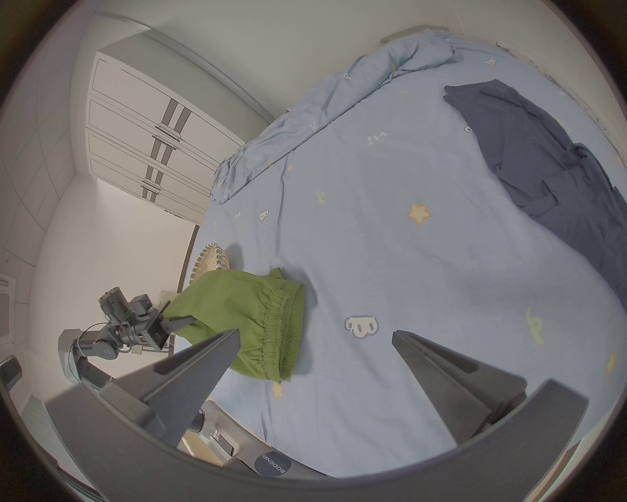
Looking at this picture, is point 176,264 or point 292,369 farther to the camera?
point 176,264

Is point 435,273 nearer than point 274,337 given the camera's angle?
Yes

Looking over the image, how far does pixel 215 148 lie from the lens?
111.5 cm

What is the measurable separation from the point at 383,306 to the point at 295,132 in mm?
675

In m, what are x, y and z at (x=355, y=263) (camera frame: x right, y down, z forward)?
(0.073, 0.020, 0.284)

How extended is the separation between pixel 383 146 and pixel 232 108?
4.618 ft

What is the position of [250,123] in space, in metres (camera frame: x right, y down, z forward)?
(-0.526, -1.086, 1.173)

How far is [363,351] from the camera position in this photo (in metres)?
0.223

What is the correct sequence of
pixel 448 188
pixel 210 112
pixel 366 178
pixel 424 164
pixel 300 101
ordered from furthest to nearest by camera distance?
pixel 210 112 → pixel 300 101 → pixel 366 178 → pixel 424 164 → pixel 448 188

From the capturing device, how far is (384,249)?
26.0 centimetres

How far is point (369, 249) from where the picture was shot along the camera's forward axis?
10.90 inches

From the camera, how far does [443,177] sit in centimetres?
22.8

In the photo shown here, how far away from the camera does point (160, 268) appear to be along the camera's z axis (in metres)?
2.578

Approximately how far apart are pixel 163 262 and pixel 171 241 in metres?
0.467

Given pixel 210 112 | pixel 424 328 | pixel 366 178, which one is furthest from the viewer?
pixel 210 112

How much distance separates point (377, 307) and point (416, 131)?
371 millimetres

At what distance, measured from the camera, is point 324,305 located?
0.959 ft

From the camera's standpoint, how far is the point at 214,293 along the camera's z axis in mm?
276

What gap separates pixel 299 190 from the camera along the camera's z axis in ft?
1.514

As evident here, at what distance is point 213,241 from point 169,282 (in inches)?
119.29

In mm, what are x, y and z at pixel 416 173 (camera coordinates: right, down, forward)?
(189, -142, 263)

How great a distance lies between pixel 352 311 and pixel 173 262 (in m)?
3.842

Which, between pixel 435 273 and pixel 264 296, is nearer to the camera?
pixel 435 273
